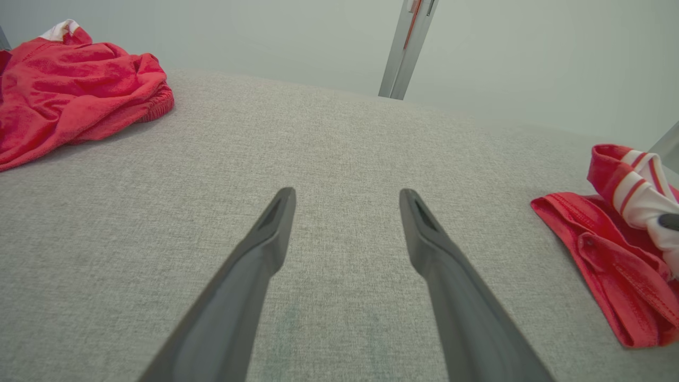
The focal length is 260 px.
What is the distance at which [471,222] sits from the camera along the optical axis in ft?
0.721

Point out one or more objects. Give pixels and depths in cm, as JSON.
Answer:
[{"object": "garment", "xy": [620, 255], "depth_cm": 18.1}]

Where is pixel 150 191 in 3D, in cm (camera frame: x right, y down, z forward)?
(-14.0, 0.8, 18.8)

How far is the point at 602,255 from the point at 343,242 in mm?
203

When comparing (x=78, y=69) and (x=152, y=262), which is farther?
(x=78, y=69)

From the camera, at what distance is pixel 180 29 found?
0.608 m

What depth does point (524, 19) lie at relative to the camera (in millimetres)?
610

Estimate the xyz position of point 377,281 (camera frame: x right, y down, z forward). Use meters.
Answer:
(0.025, 0.066, 0.168)

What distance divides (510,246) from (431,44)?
60.1 cm

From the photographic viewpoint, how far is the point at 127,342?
124mm

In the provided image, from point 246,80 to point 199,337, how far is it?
373mm

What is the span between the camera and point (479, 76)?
699 millimetres

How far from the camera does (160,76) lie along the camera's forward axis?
0.874 ft

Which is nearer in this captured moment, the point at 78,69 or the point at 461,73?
the point at 78,69

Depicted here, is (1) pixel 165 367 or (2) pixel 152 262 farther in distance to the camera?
(2) pixel 152 262

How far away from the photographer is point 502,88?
721mm

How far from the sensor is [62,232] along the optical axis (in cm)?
15.5

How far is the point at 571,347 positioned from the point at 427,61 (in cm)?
67.2
